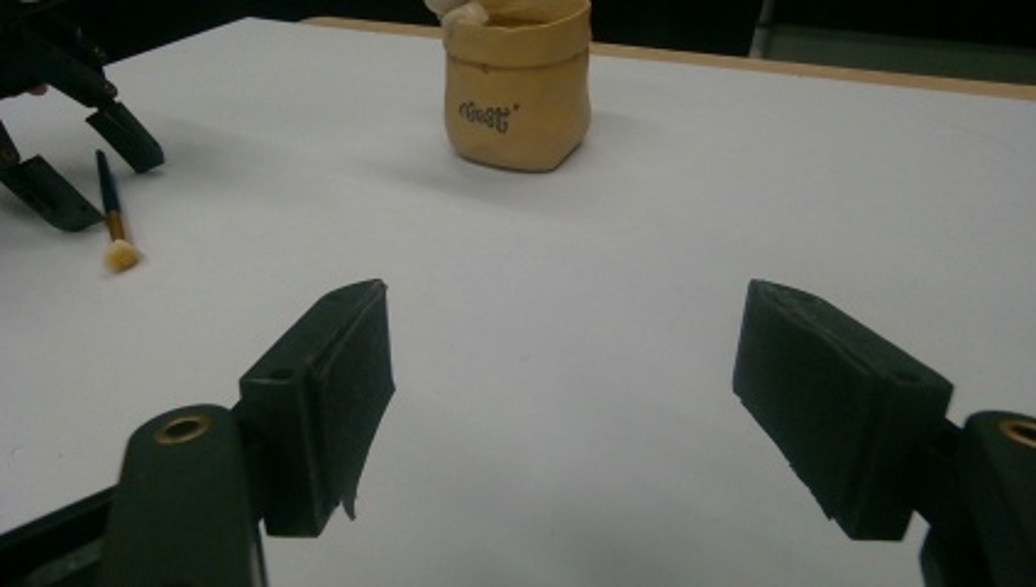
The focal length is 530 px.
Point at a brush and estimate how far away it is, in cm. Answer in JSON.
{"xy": [116, 214], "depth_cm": 28.5}
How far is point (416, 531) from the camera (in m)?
0.150
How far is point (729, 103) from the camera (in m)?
0.356
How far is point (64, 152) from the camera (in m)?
0.363
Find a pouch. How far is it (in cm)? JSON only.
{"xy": [521, 101], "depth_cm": 26.8}
